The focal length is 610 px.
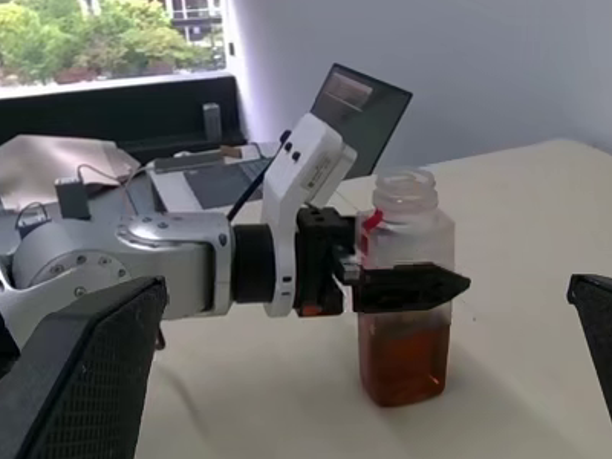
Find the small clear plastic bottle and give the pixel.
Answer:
(404, 355)

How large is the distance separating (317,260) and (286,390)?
109mm

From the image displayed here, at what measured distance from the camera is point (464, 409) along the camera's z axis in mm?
370

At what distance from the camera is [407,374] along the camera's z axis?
36.9 cm

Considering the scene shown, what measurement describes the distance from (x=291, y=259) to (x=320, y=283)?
26 mm

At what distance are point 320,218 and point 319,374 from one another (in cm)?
12.4

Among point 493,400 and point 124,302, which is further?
point 493,400

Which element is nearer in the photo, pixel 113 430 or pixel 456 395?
pixel 113 430

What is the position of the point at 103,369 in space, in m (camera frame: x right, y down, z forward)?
(-0.025, 0.017, 0.074)

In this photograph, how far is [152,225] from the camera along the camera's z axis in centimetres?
32.3

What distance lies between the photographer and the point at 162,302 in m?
0.101

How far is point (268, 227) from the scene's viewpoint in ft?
1.073

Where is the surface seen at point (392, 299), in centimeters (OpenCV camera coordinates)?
(4.8, 3.9, 33.3)

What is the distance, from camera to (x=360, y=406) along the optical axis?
14.91 inches

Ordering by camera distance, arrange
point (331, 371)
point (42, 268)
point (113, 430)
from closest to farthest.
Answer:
1. point (113, 430)
2. point (42, 268)
3. point (331, 371)

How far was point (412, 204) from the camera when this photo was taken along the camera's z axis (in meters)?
0.339

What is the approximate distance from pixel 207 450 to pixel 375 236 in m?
0.161

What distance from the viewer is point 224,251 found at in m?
0.320
